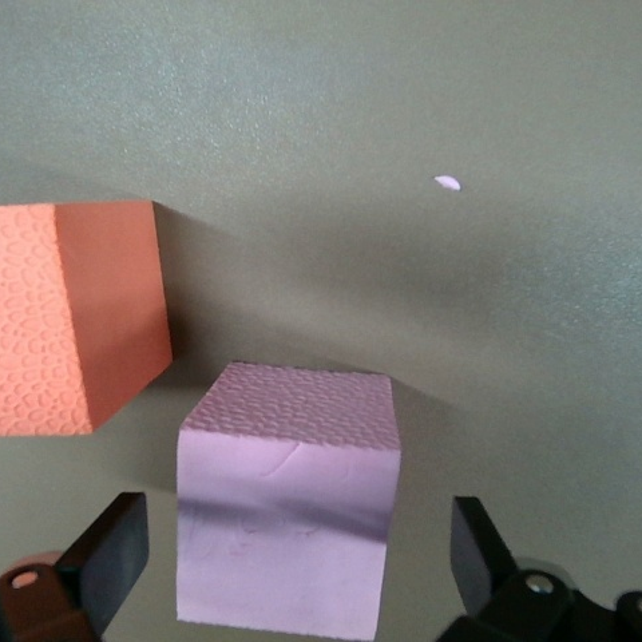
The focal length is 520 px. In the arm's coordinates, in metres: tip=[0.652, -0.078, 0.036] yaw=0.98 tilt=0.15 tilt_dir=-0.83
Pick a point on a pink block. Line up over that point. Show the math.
Pink block: at (36, 327)
Where the gripper would land: (300, 522)
Gap right in the image ≈ -0.061 m
Gap up in the image ≈ 0.070 m
Image right, in the arm's axes = (cos(yaw), sin(yaw)) = (cos(0.98), sin(0.98)) = (0.557, 0.830)
Image up, in the arm's axes = (-sin(yaw), cos(yaw)) = (-0.830, 0.557)
Move = gap right * image right + gap up * image up = -0.061 * (0.557, 0.830) + 0.070 * (-0.830, 0.557) = (-0.092, -0.012) m
Target = tip + move = (0.652, -0.078) + (-0.092, -0.012) = (0.560, -0.090) m
Length of the move = sqrt((-0.092)^2 + (-0.012)^2) = 0.093 m
Lined up before the move (within 0.02 m)? 0.093 >= 0.02, so no
